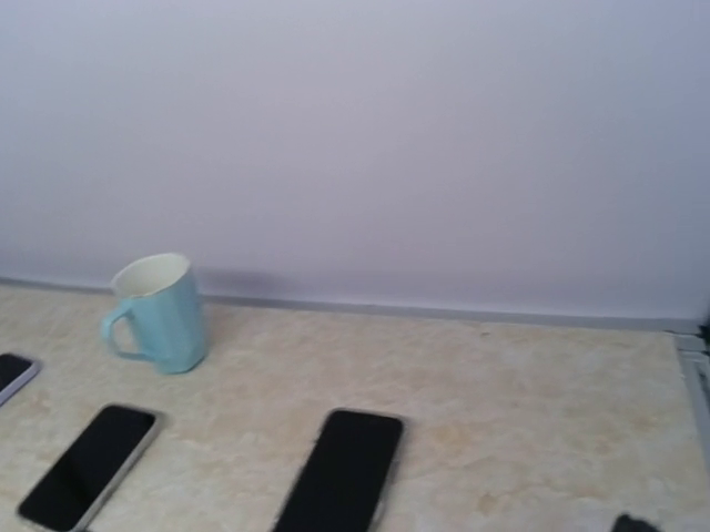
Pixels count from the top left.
In three-dimensional space, how far apart are the surface at [38, 102] and the surface at [404, 416]?
A: 125.1 cm
B: 27.9 cm
C: 59.0 cm
C
In three-dimensional space, how far apart are the surface at [321, 427] and the surface at [556, 184]?
A: 33.0 cm
B: 57.4 cm
A
In three-dimensional space, how far apart are the surface at [446, 484] and the surface at [438, 318]?
A: 15.2 cm
B: 23.4 cm
C: 35.9 cm
D: 55.2 cm
B
Estimate how far from the lens the surface at [404, 416] is.
A: 50.4 cm
B: 110.2 cm
A
Farther one, the surface at [503, 341] or the surface at [321, 427]?
A: the surface at [503, 341]
B: the surface at [321, 427]
A
Measured from the camera, is the surface at [556, 184] farther than the surface at [38, 102]?
A: Yes
B: No
B
How far is the surface at [438, 318] from where the picture was taken?
A: 126.2 cm
B: 31.7 cm
C: 252.0 cm
D: 63.2 cm
D
Camera-to-surface at [446, 484] range?
A: 24.7 cm
B: 43.0 cm
B
